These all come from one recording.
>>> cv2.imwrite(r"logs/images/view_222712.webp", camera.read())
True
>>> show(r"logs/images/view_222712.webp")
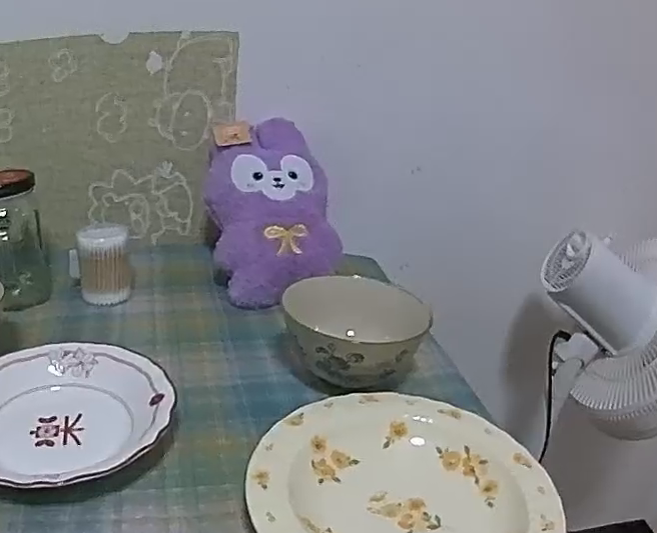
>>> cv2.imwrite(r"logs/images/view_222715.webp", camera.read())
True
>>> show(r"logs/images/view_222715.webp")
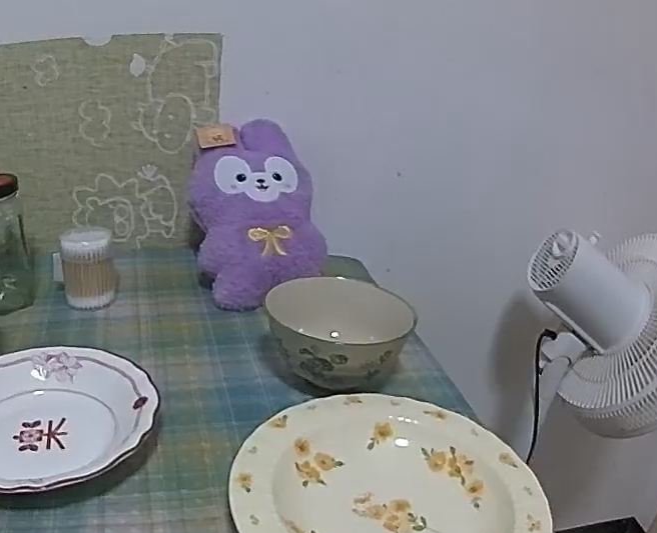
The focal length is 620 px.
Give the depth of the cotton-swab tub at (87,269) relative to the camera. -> Around 590 millimetres
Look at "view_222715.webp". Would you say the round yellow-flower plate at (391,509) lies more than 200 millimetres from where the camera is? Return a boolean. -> True
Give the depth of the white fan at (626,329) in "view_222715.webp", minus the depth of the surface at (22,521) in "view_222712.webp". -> 405 millimetres
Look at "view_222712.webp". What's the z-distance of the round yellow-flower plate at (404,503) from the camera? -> Around 385 millimetres
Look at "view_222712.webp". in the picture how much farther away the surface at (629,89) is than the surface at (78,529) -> Around 506 millimetres
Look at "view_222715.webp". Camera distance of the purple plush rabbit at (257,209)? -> Around 634 millimetres
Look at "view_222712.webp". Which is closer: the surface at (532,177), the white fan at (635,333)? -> The white fan at (635,333)
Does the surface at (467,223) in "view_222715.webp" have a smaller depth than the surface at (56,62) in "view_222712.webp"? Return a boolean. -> False
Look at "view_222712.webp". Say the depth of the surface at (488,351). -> Around 941 millimetres
